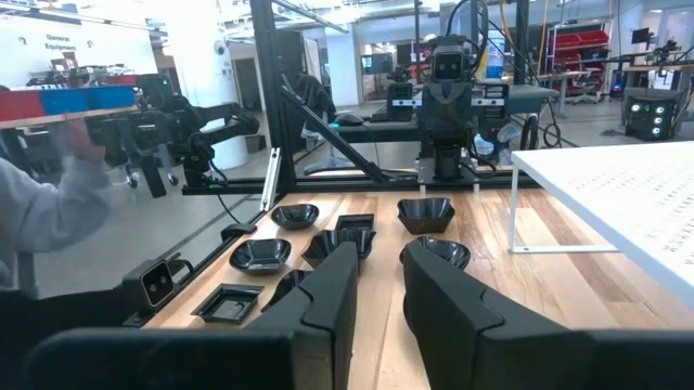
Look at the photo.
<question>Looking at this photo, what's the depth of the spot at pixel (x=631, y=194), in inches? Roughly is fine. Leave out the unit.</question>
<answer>11</answer>
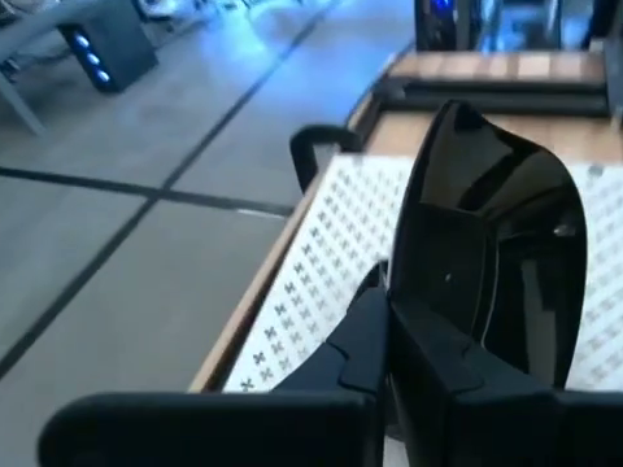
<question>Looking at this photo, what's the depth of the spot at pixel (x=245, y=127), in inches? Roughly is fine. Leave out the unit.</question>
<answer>100</answer>
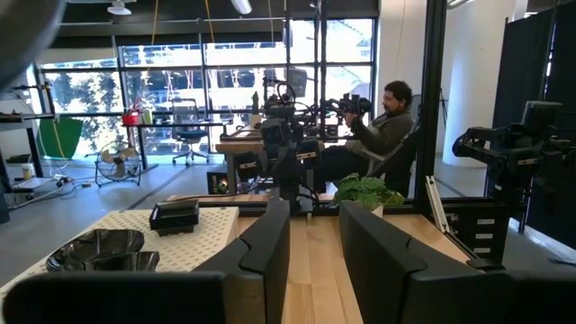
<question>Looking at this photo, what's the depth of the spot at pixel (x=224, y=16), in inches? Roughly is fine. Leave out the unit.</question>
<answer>169</answer>
